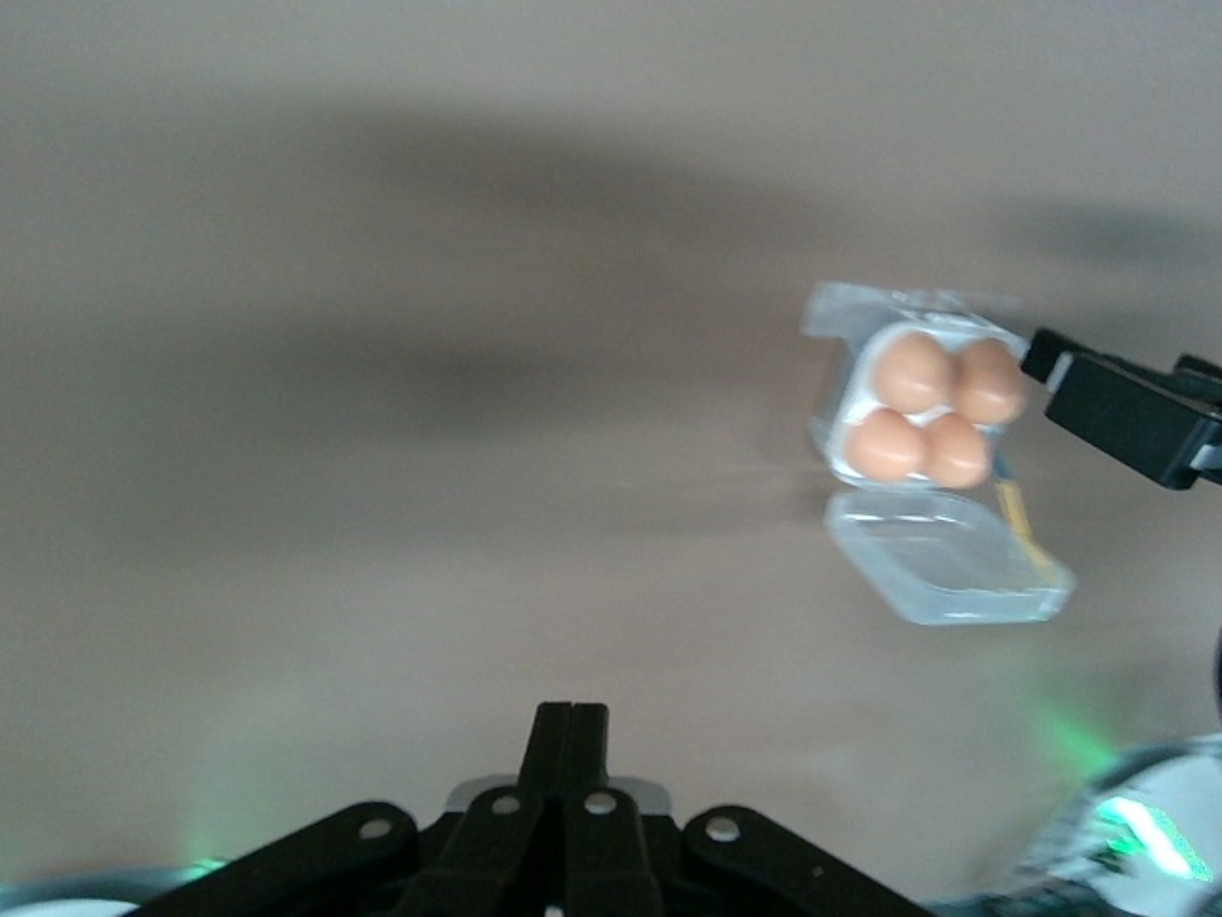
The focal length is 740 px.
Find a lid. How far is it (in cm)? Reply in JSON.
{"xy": [940, 554], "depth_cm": 41.7}
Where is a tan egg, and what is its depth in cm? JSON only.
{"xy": [884, 447], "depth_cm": 40.0}
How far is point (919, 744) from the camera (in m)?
0.683
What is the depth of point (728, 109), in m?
0.338
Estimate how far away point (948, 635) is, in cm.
59.8
